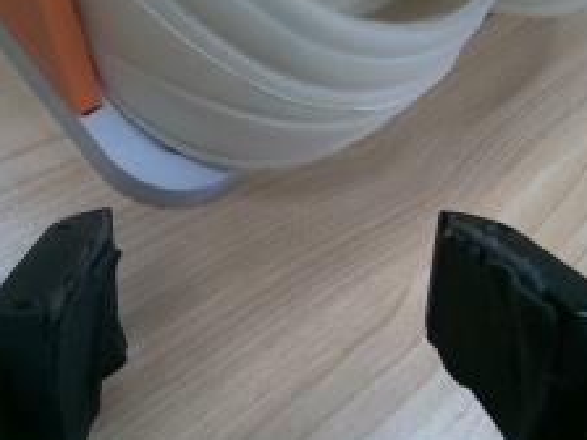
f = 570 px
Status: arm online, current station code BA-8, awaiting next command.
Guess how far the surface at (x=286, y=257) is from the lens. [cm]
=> 14.8 cm
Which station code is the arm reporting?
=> The arm is reporting station code BA-8.
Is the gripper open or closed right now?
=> Open
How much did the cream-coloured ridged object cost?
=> Can't tell from the photo
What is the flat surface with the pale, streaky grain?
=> A wooden surface
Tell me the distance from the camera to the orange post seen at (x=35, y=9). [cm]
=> 10.9 cm
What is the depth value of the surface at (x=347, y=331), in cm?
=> 14.9 cm
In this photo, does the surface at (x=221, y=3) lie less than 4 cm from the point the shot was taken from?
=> nope
